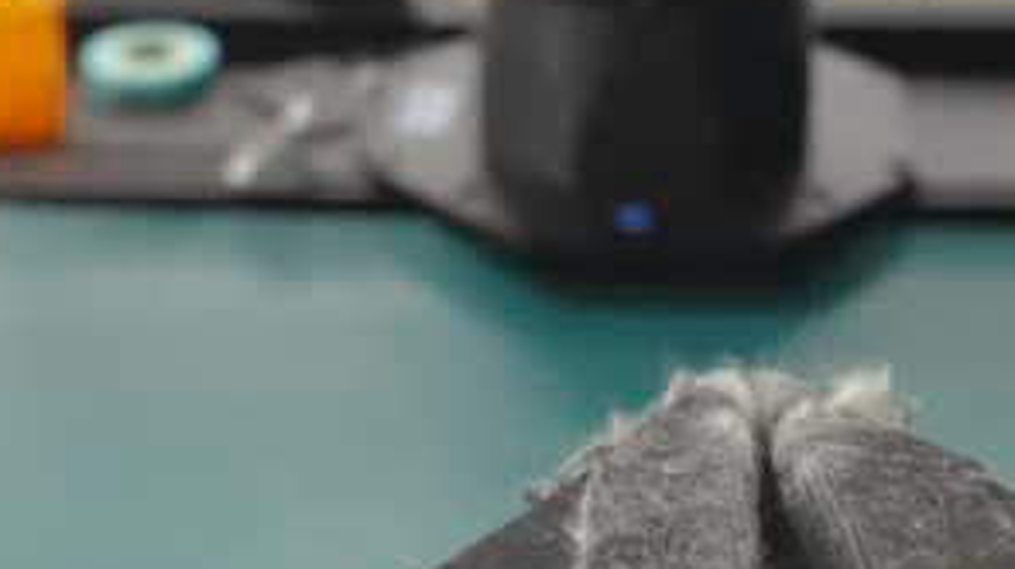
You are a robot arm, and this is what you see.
> Let me know the depth of the tape roll at x=138, y=63. (in mm) Return JSON.
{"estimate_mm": 809}
> To grasp the tape roll at x=138, y=63, what opening width is needed in mm? Return JSON.
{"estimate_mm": 49}
